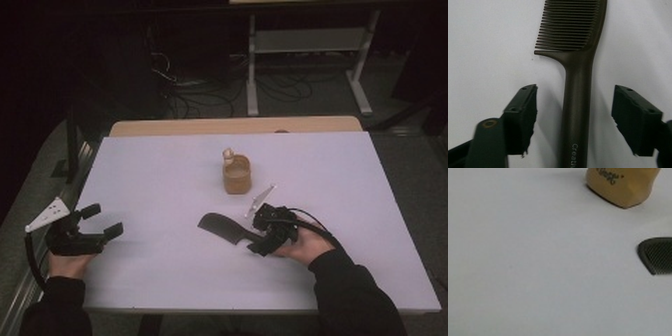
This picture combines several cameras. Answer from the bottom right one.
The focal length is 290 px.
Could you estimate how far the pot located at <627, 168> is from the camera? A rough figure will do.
33 cm
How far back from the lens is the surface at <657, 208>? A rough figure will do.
39 cm
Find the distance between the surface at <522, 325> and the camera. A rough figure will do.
20 cm
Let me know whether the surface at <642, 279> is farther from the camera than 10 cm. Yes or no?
Yes
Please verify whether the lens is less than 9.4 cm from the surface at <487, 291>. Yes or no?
No
